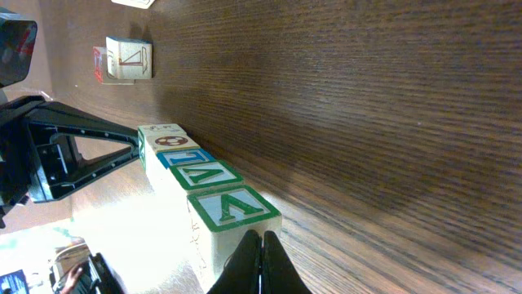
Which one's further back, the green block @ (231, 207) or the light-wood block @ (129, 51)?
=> The light-wood block is the farther one.
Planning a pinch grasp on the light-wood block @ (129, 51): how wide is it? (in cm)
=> Something like 3.5 cm.
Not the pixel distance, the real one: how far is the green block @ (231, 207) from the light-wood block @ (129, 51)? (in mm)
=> Roughly 180 mm.
